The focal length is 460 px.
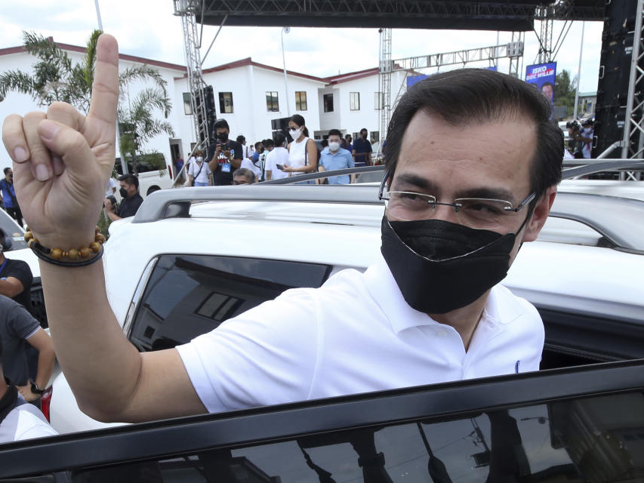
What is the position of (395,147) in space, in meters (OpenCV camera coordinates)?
(0.19, -0.25, 1.21)

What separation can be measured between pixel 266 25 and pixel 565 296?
45.7 ft

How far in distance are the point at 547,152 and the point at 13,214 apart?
13.4 metres

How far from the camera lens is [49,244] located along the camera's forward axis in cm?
80

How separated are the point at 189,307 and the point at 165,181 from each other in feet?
52.4

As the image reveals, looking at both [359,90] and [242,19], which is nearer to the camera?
[242,19]

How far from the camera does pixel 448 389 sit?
740 mm

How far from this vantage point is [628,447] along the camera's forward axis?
2.53 ft

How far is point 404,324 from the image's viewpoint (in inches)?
39.7

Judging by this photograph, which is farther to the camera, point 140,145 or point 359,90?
point 359,90

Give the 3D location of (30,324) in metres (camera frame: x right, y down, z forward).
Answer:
(-1.84, 0.52, 2.88)

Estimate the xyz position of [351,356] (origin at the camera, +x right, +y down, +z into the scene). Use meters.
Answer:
(0.06, 0.24, 0.98)

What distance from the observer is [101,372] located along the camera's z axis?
2.80 ft

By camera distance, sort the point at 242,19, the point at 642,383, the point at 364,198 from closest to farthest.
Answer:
1. the point at 642,383
2. the point at 364,198
3. the point at 242,19

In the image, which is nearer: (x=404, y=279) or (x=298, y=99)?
(x=404, y=279)

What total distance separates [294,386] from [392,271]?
13.6 inches

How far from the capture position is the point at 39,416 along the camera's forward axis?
1.89m

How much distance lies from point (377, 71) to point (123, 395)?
36402 millimetres

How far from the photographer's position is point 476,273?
106cm

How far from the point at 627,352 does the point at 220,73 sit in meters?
30.6

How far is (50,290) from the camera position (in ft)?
2.73

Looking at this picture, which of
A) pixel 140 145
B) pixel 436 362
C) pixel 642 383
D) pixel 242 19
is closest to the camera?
pixel 642 383

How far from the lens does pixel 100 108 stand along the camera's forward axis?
2.87 feet
